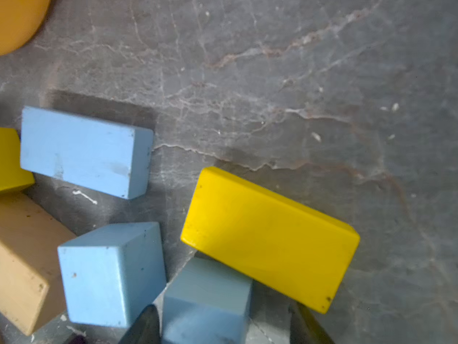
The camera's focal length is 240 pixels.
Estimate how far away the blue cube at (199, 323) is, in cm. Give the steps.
Physical size ≈ 3.0 cm
Edge pixels: (162, 316), (246, 333)
Size in the image = √((246 - 162)² + (333 - 316)²) = 86 px
Distance = focal length × physical size / size in the image = 240 × 3.0 / 86 = 8.4 cm
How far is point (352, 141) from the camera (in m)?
0.09
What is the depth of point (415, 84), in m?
0.09
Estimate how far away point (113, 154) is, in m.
0.10
